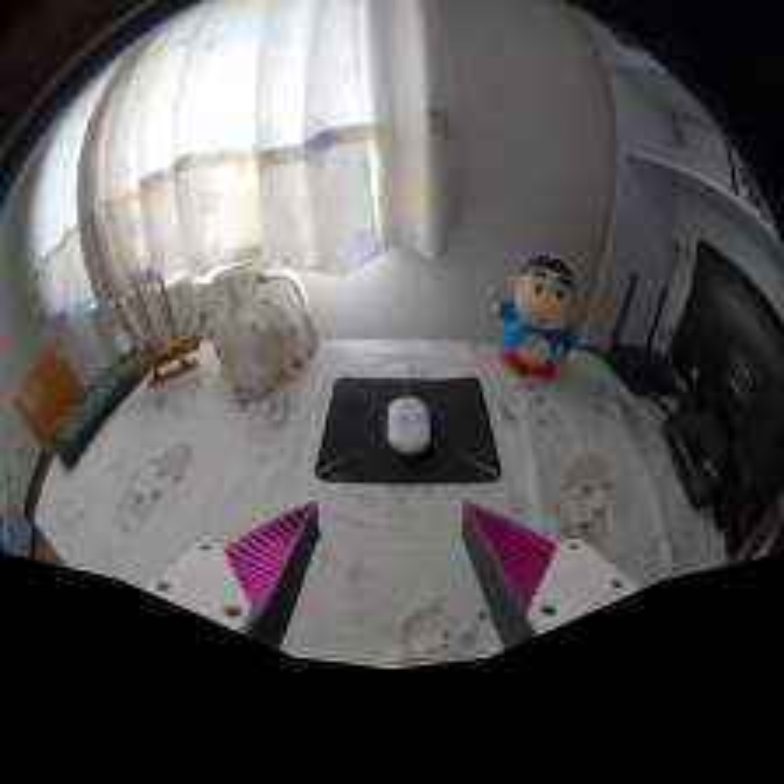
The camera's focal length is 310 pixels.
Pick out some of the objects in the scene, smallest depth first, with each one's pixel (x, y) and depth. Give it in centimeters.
1. white computer mouse: [407, 421]; 42.1 cm
2. black mouse pad: [463, 449]; 42.3 cm
3. white ceramic pitcher: [257, 348]; 45.2 cm
4. blue cartoon figurine: [537, 337]; 47.9 cm
5. wooden ship model: [166, 351]; 48.7 cm

